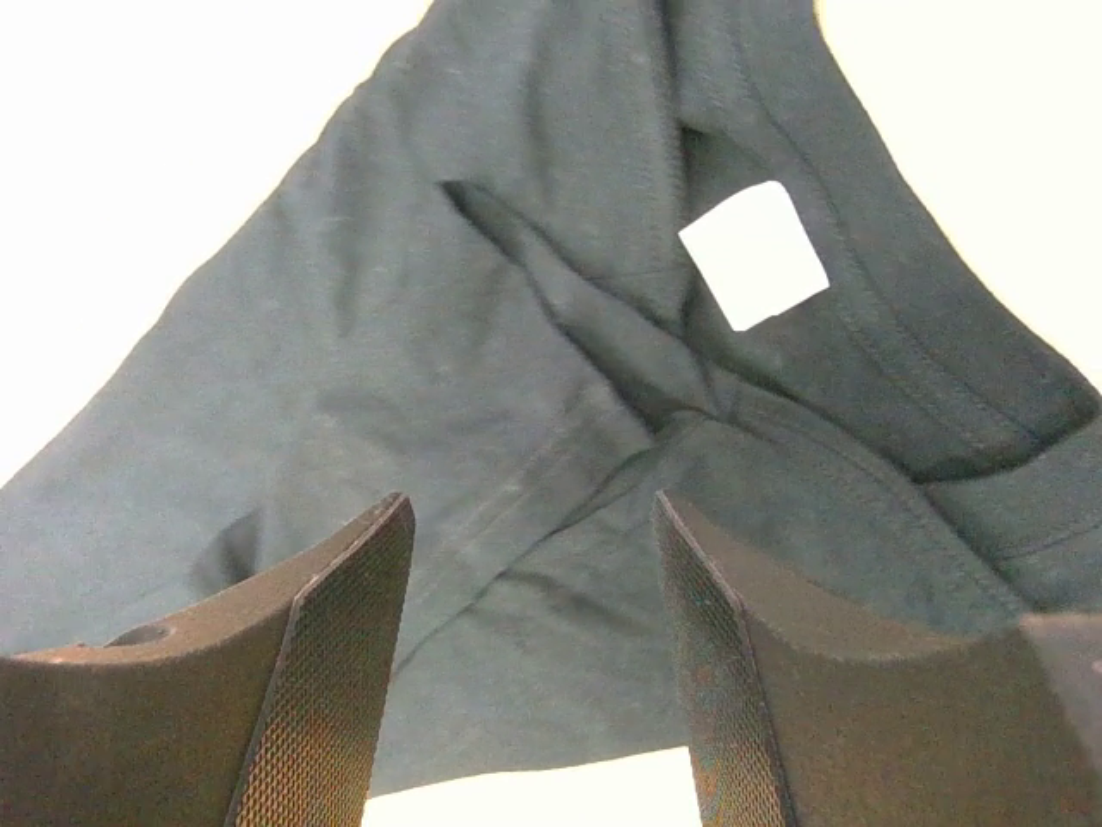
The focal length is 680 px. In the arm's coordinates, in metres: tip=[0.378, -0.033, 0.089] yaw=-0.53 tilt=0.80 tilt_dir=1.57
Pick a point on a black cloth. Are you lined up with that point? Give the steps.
Black cloth: at (465, 317)
Spot straight below the gripper: (633, 444)
Gap right in the image ~ -0.060 m
Gap up in the image ~ 0.037 m
Image right, in the arm's axes = (cos(yaw), sin(yaw)) = (cos(-0.53), sin(-0.53)) = (0.863, -0.506)
Image up, in the arm's axes = (-sin(yaw), cos(yaw)) = (0.506, 0.863)
Move = gap right * image right + gap up * image up = -0.060 * (0.863, -0.506) + 0.037 * (0.506, 0.863) = (-0.033, 0.062) m
New position = tip + move = (0.378, -0.033) + (-0.033, 0.062) = (0.345, 0.029) m
Length of the move = sqrt((-0.033)**2 + 0.062**2) = 0.070 m
Lined up (within 0.02 m)? 0.070 >= 0.02, so no
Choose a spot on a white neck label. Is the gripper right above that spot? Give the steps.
White neck label: at (751, 250)
Spot straight below the gripper: (633, 444)
Gap right in the image ~ 0.032 m
Gap up in the image ~ 0.056 m
Image right, in the arm's axes = (cos(yaw), sin(yaw)) = (cos(-0.53), sin(-0.53)) = (0.863, -0.506)
Image up, in the arm's axes = (-sin(yaw), cos(yaw)) = (0.506, 0.863)
Move = gap right * image right + gap up * image up = 0.032 * (0.863, -0.506) + 0.056 * (0.506, 0.863) = (0.056, 0.032) m
New position = tip + move = (0.378, -0.033) + (0.056, 0.032) = (0.434, -0.001) m
Length of the move = sqrt(0.056**2 + 0.032**2) = 0.064 m
Lined up (within 0.02 m)? 0.064 >= 0.02, so no
